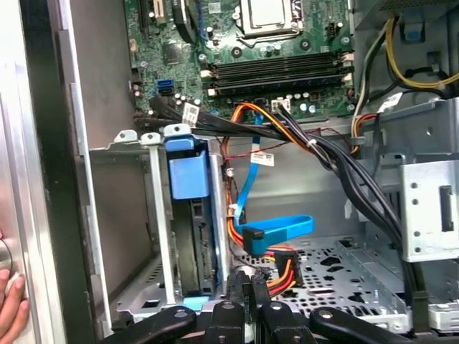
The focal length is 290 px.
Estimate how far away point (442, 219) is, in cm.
17.1
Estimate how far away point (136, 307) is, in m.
0.20
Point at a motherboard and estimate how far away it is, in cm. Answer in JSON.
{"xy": [214, 55], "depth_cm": 31.3}
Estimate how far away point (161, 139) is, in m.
0.18
